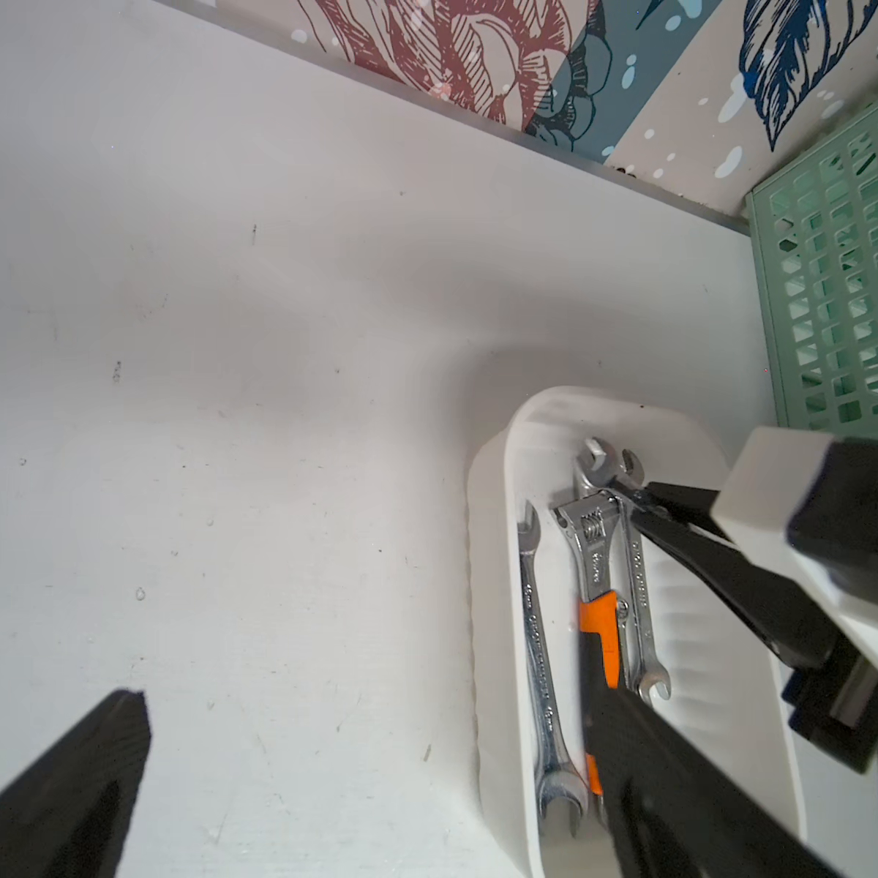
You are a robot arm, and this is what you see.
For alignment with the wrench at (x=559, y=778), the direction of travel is right.
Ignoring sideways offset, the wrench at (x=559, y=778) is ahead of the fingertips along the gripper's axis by 4in.
